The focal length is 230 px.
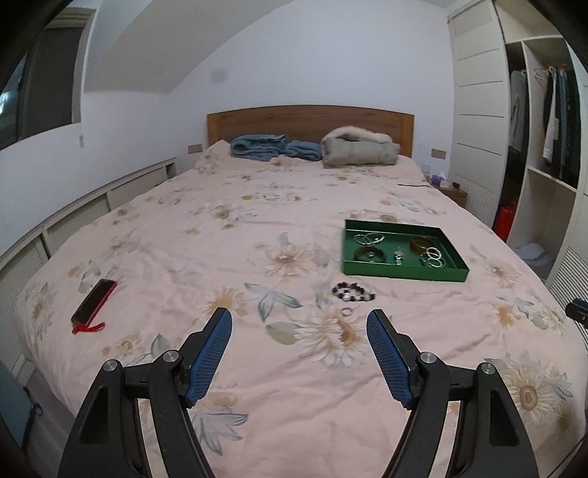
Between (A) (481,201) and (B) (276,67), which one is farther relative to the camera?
(B) (276,67)

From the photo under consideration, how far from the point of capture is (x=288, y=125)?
5.683 ft

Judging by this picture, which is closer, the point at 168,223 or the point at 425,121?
the point at 168,223

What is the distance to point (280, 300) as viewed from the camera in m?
0.392

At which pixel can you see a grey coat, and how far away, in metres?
(357,149), 1.368 metres

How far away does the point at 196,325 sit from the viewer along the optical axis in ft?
1.083

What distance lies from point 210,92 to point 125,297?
2069 millimetres

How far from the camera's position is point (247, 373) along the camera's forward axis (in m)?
0.265

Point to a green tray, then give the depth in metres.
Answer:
(404,274), 0.439 metres

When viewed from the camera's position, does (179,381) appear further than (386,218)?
No

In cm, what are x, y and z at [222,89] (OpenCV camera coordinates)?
(-70.4, -148.8, 161.3)

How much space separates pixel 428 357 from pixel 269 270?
416 mm

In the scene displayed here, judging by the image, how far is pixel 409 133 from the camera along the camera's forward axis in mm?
1630

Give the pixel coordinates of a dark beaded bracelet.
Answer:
(352, 290)

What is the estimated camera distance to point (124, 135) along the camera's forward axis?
1.220m

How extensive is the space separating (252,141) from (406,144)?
1310 mm

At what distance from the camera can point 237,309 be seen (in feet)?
1.205

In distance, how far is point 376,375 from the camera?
0.864 ft

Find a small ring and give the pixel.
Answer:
(347,312)

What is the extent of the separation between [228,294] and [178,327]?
0.370ft

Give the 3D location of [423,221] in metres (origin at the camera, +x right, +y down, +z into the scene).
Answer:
(0.434, -0.100, 0.701)
